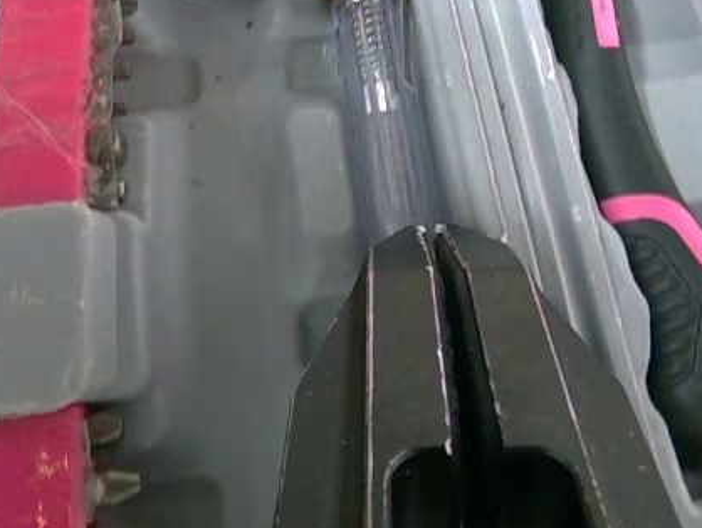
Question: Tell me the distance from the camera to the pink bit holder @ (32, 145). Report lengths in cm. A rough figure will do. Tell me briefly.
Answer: Maybe 11cm.

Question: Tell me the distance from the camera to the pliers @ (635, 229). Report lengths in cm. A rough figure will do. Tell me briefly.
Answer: Maybe 10cm.

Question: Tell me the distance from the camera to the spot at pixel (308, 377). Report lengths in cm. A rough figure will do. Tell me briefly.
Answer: Maybe 7cm.

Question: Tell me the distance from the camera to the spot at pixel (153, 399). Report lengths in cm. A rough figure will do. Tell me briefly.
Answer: Maybe 10cm.

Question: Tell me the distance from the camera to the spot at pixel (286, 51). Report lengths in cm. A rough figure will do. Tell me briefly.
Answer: Maybe 12cm.

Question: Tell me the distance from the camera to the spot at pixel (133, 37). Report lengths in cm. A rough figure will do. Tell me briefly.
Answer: Maybe 12cm.

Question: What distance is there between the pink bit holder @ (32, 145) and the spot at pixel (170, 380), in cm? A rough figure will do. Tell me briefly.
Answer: About 4cm apart.

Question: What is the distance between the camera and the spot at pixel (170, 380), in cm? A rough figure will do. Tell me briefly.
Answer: Depth: 10cm.

